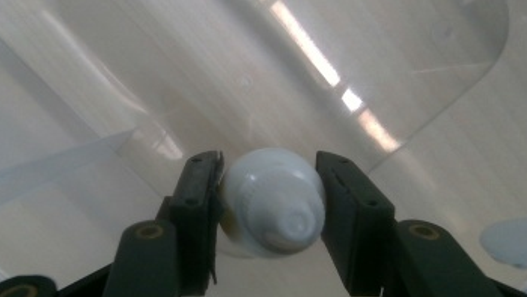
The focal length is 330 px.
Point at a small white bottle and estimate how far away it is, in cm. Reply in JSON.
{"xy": [273, 192], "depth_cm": 7.8}
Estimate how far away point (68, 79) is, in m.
0.151
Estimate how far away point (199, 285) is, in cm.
7.7
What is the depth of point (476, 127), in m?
0.157
